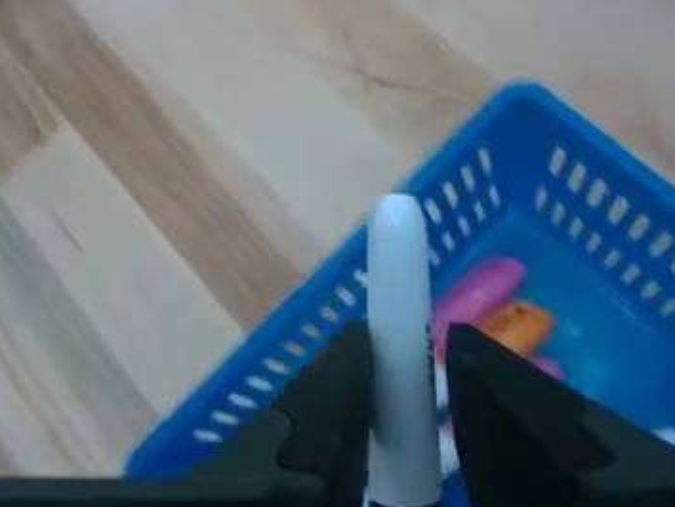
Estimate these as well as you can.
- hand lateral shift for the slim white-barrelled marker near (399, 304): 2 mm left
- vertical gripper jog to the slim white-barrelled marker near (399, 304) in wrist frame: 10 mm up
